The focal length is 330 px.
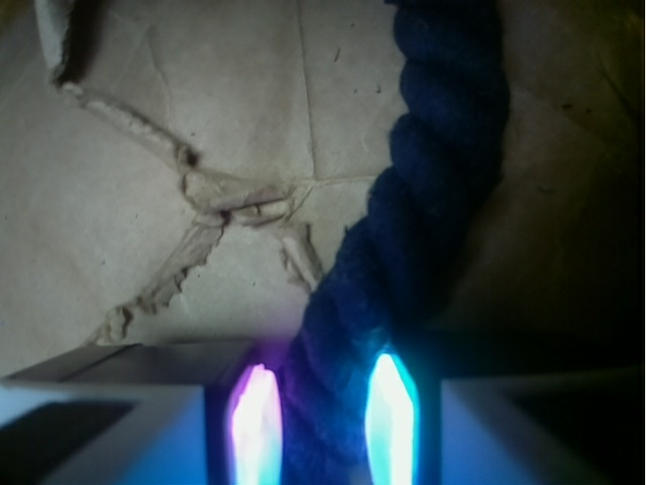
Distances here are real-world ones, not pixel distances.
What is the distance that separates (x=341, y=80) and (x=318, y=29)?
12mm

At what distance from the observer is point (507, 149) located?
6.1 cm

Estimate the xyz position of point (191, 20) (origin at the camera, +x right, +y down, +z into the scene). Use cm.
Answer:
(-2.5, -4.8, 6.8)

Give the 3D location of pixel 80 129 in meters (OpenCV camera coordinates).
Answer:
(-0.053, -0.028, 0.074)

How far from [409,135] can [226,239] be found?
0.135 feet

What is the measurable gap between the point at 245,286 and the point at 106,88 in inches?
1.96

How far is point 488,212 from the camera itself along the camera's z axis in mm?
61

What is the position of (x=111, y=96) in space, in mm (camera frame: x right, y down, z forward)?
(-40, -31, 65)

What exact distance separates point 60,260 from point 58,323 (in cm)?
1.5

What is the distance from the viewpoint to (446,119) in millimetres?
60

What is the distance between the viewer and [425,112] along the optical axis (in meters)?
0.061

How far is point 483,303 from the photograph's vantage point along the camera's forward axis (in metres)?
0.061

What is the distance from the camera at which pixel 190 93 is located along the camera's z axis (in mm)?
67

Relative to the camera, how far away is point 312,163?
0.066m

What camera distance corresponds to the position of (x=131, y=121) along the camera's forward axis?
0.220ft

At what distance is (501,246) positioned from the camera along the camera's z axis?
0.199 feet

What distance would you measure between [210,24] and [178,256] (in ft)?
0.162
